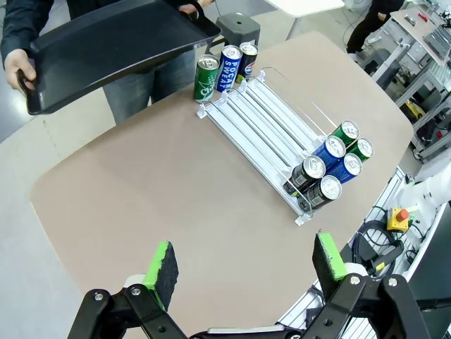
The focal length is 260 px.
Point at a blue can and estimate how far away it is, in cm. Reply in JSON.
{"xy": [332, 150], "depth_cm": 51.0}
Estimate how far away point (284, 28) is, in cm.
239.6
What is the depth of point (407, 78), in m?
2.504
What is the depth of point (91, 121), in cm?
154.0
